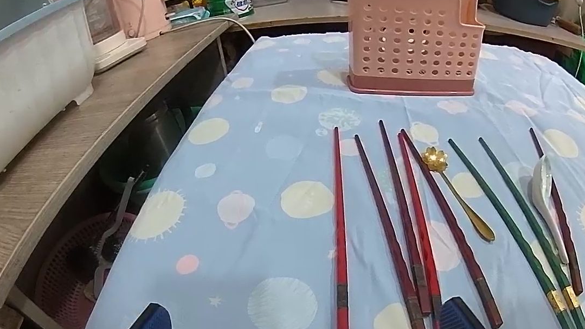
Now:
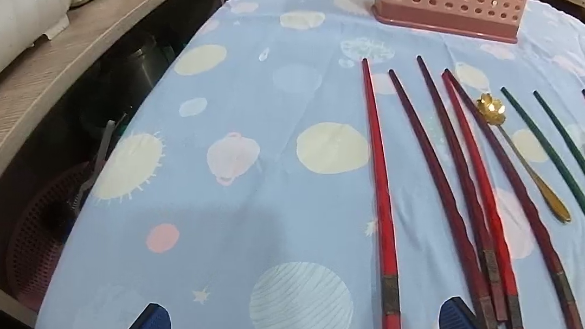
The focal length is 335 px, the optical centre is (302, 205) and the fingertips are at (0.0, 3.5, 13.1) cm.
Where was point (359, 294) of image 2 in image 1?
[321, 297]
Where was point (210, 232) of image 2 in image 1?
[220, 259]
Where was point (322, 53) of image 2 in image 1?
[304, 125]
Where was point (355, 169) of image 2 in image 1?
[323, 213]
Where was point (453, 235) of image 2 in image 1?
[392, 257]
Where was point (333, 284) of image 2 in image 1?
[304, 291]
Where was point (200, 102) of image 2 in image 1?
[211, 167]
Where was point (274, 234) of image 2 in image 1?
[265, 260]
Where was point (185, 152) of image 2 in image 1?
[200, 204]
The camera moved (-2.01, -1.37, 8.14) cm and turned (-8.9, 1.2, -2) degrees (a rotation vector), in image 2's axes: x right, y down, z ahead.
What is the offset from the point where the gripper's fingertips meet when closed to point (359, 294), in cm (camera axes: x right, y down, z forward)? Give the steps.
In image 1: (321, 297)
Lens distortion: small
Corrected for the turn = (321, 297) rotated by (8.9, -1.2, 2) degrees = (311, 243)
Parallax in y = 243 - 294 = -51 px
Pixels from centre = 243 - 205 = 38 px
Depth = (focal length * move down - pixels from centre * move ahead) / parallax = (335 * (-1.37) - 38 * 8.14) / (-51) = (-458.95 - 309.32) / (-51) = -768.27 / (-51) = 15.1 cm
Right of the camera ≈ 2.7 cm
Down from the camera ≈ 4.2 cm
Offset = (right, down, depth) - fingertips = (2.7, 4.2, 15.1) - (0.0, 3.5, 13.1) = (2.7, 0.7, 2.0) cm
Is that point where the fingertips would close? no
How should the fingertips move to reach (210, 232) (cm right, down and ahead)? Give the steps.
In image 1: (220, 259)
Lens distortion: too large to triangulate
Depth by eye ≈ 17.9 cm
Right of the camera ≈ -5.1 cm
Down from the camera ≈ 1.5 cm
Offset = (right, down, depth) - fingertips = (-5.1, 1.5, 17.9) - (0.0, 3.5, 13.1) = (-5.1, -2.0, 4.8) cm
Is that point where the fingertips would close? no
